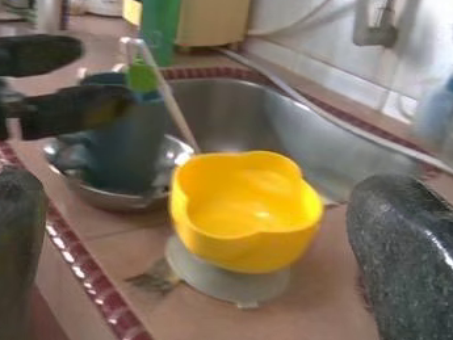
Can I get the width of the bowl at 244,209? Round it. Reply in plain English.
The width of the bowl at 244,209 is 11 centimetres.
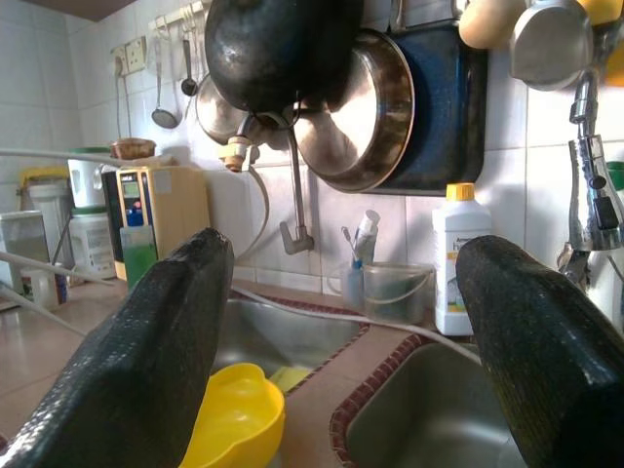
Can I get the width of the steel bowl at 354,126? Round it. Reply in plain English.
The width of the steel bowl at 354,126 is 16 centimetres.
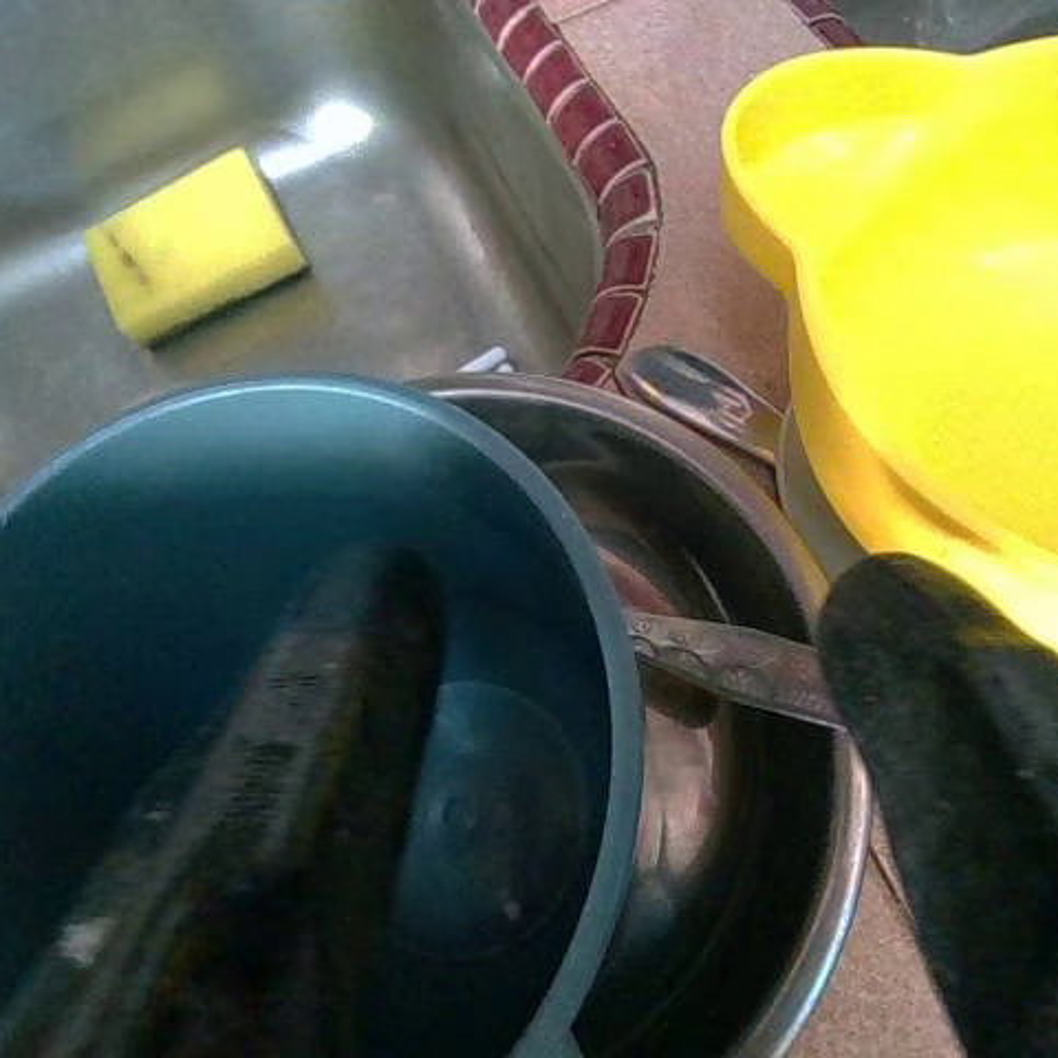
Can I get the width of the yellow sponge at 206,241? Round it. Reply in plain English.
The width of the yellow sponge at 206,241 is 9 centimetres.
